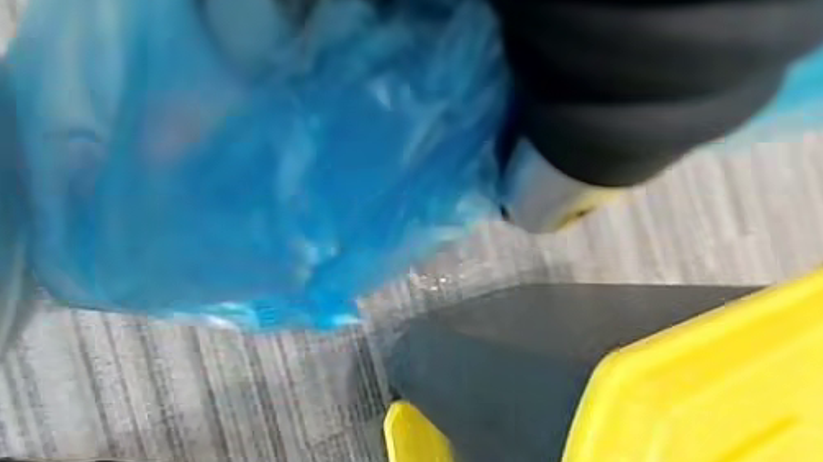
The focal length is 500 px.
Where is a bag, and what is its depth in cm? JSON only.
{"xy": [246, 154], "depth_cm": 7.9}
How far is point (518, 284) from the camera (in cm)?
72.1
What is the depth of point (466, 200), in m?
0.091
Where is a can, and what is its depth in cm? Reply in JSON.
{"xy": [674, 431], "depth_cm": 27.0}
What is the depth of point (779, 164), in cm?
100.2
